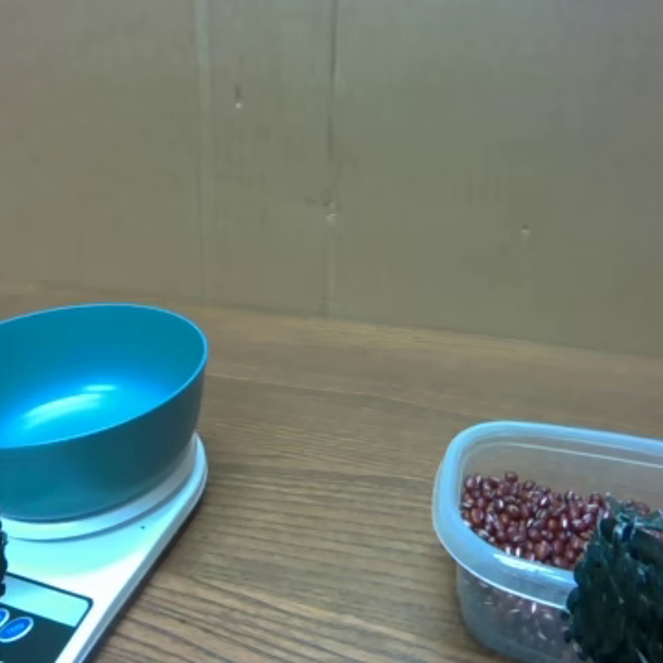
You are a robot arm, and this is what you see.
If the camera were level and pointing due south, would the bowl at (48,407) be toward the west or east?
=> east
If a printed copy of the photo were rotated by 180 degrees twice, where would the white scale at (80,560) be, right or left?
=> left
